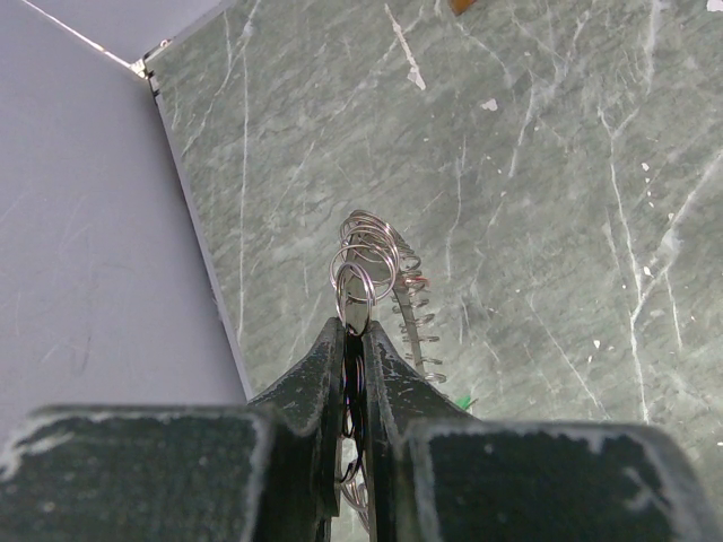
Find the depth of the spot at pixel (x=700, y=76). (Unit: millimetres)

Around 339 millimetres.

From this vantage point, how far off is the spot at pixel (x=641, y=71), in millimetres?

Looks like 354 millimetres.

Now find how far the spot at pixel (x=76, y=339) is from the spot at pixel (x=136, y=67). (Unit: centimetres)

Best guess: 40.1 centimetres.

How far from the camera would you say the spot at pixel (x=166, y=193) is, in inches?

The depth is 20.5 inches.

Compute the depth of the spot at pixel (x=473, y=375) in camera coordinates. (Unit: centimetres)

Roughly 37.6 centimetres from the viewpoint.

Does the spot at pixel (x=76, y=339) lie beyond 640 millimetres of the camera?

no

